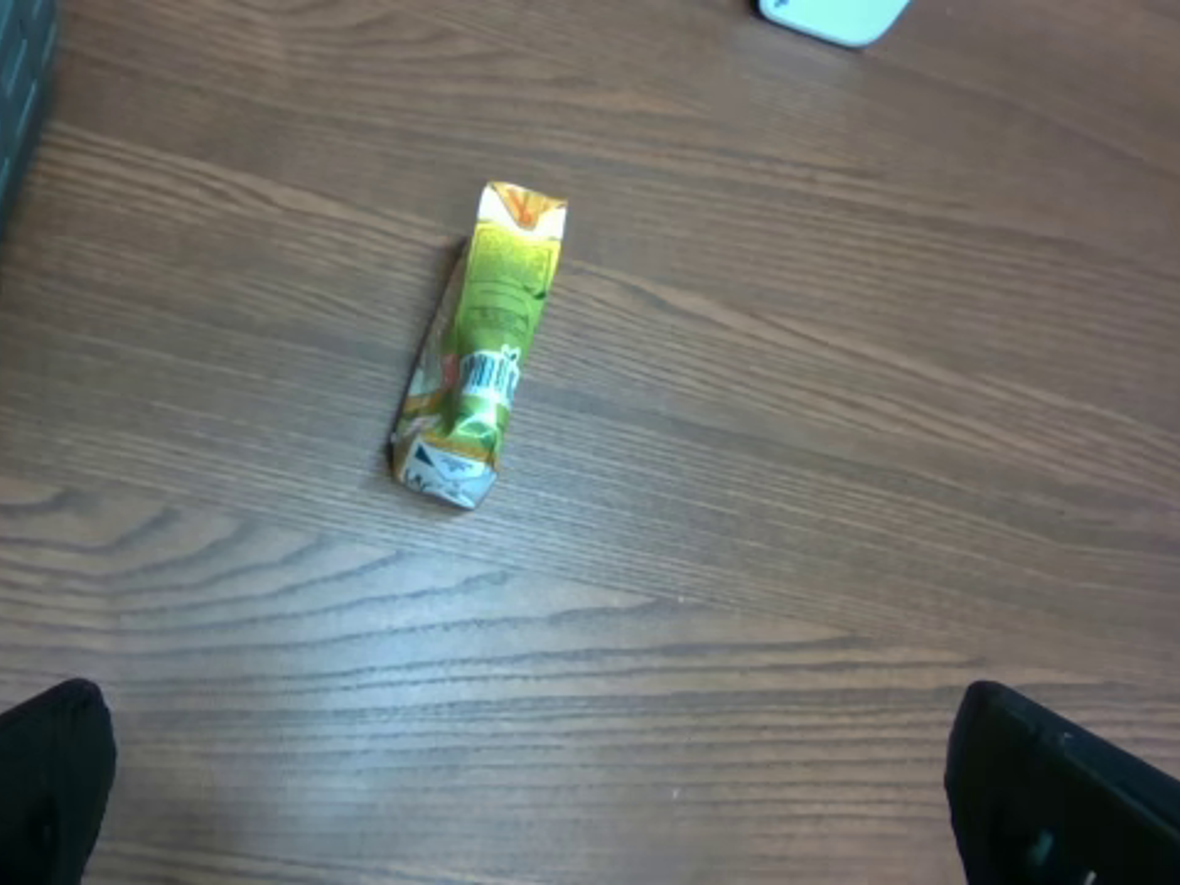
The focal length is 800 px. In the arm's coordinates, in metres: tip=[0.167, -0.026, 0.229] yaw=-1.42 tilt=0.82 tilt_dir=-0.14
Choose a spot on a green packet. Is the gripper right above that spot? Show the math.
Green packet: at (451, 428)
Where the gripper would land: (335, 712)
Offset right in the image: about 0.031 m
Offset up in the image: about 0.105 m
Image right, in the arm's axes = (cos(yaw), sin(yaw)) = (cos(-1.42), sin(-1.42)) = (0.150, -0.989)
Image up, in the arm's axes = (-sin(yaw), cos(yaw)) = (0.989, 0.150)
Move = offset right * image right + offset up * image up = 0.031 * (0.150, -0.989) + 0.105 * (0.989, 0.150) = (0.108, -0.015) m
New position = tip + move = (0.167, -0.026) + (0.108, -0.015) = (0.275, -0.041) m
Length of the move = sqrt(0.108^2 + (-0.015)^2) = 0.109 m
Lined up (within 0.02 m)? 0.109 >= 0.02, so no
